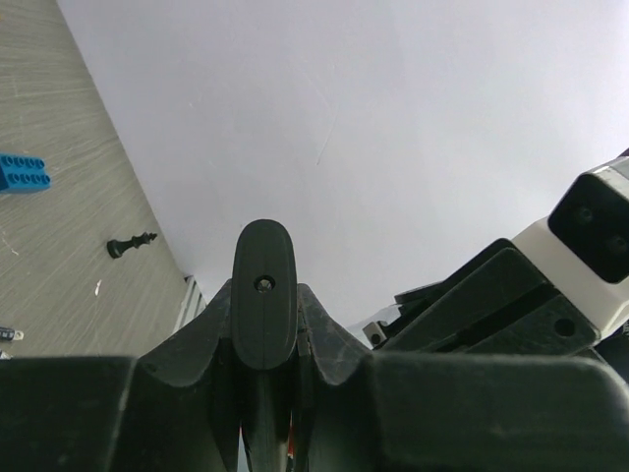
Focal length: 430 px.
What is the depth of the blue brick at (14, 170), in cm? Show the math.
True span ≈ 3.5 cm
Edge pixels: (14, 155), (14, 193)
Apparent span = 193 − 155 = 38 px
Depth = focal length × true span / apparent span = 430 × 3.5 / 38 = 39.6 cm
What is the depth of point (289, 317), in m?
0.09
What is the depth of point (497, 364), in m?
0.03
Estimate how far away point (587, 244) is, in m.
0.19
